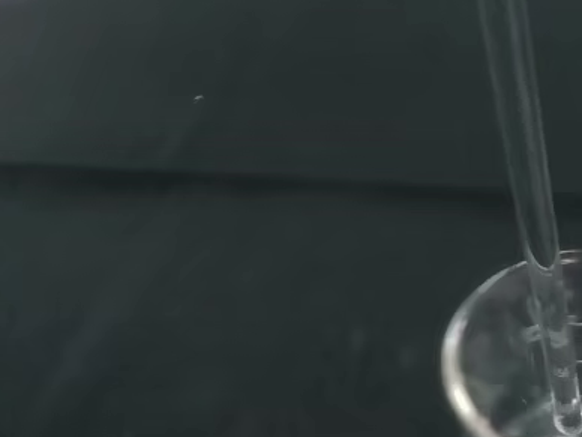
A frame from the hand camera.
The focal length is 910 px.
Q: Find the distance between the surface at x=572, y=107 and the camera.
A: Looks like 43.0 centimetres.
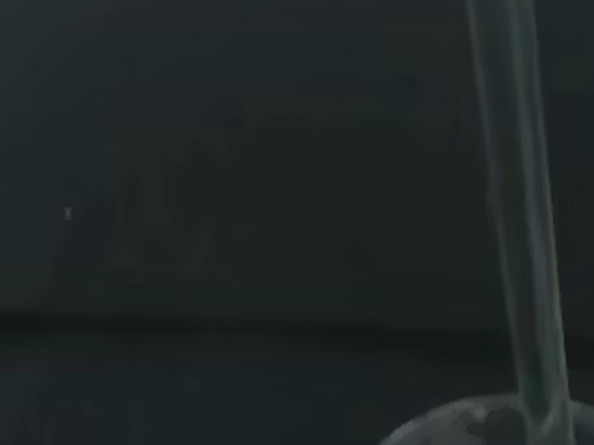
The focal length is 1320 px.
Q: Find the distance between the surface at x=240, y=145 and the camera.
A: Looks like 56.2 centimetres.
